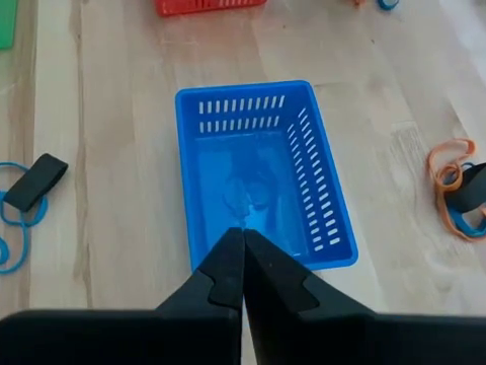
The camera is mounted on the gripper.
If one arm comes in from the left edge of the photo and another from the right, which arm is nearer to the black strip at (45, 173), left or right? left
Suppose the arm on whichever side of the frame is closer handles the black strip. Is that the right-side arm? no
